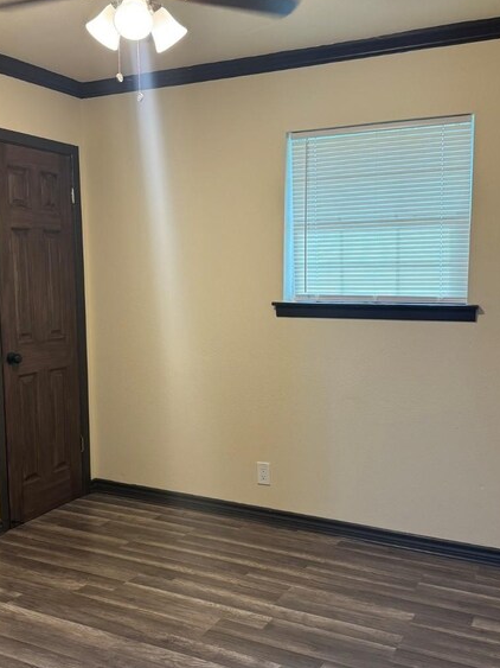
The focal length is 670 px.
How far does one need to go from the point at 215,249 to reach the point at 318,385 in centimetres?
100

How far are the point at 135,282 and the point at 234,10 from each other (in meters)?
1.80

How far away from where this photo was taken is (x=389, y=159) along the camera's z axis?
3.51 metres

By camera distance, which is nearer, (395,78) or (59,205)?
(395,78)

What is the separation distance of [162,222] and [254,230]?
625 millimetres

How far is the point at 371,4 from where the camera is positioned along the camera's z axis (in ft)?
9.72

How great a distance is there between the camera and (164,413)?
13.9 ft

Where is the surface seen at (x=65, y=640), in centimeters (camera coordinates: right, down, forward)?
(-75, 124, 265)

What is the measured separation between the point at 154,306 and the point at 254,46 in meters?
1.60

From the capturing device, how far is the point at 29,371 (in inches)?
155

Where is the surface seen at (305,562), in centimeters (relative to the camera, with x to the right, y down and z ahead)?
(28, 117, 339)

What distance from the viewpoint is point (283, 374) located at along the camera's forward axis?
384 cm

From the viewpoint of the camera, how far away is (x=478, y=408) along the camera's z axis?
339 cm

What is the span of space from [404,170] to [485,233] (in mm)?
517

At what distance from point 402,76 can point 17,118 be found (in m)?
2.12

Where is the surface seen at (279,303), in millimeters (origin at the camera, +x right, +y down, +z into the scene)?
(161, -172, 3794)

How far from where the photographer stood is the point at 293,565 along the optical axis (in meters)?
3.36

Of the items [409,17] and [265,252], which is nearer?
[409,17]

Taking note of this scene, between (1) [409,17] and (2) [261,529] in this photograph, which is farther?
(2) [261,529]

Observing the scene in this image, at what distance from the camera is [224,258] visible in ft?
12.9

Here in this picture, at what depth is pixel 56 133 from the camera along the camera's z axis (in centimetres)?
410
